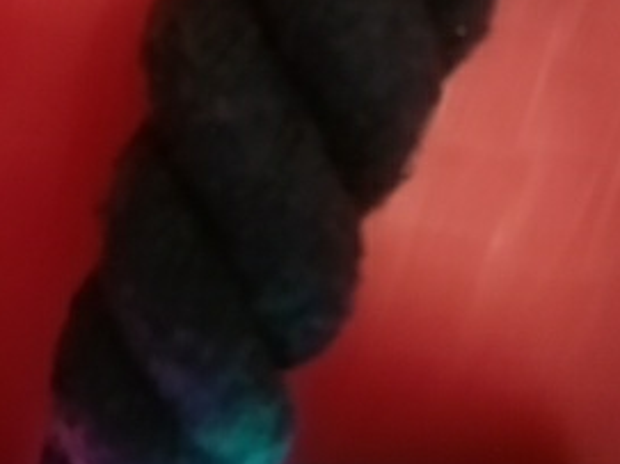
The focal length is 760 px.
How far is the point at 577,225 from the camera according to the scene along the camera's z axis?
7.4cm

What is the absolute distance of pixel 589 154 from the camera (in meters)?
0.073

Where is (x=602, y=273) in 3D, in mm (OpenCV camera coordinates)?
(27, 4, 75)

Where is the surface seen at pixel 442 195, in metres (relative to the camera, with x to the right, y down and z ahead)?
(0.012, -0.003, 0.070)

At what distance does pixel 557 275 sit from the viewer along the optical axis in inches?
2.93

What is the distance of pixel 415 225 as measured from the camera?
70 mm

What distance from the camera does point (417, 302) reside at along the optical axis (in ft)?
0.235

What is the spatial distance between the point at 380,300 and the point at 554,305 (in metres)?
0.017

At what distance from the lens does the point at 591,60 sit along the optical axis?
71 mm

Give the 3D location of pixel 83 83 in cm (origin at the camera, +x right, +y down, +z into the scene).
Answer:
(-1.8, -1.2, 6.1)

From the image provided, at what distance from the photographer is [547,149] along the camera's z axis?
0.072 m

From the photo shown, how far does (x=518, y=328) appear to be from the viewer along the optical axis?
7.4cm

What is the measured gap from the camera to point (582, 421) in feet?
0.256
